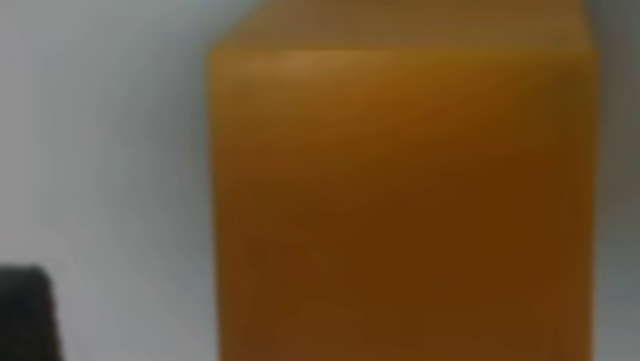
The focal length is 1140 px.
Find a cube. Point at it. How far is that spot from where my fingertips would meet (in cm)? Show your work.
Where the fingertips would meet: pixel (449, 307), depth ~ 12.0 cm
Cube: pixel (406, 192), depth ~ 11.8 cm
Ahead = object depth - fingertip depth = 11.8 - 12.0 = -0.2 cm
Right of the fingertips ~ -0.5 cm
Down from the fingertips ~ -1.2 cm
Distance = sqrt(ahead**2 + right**2 + down**2) = sqrt((-0.2)**2 + (-0.5)**2 + (-1.2)**2) = 1.3 cm
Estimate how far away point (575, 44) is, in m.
0.116
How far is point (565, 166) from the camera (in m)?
0.116
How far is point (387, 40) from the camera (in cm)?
12.0
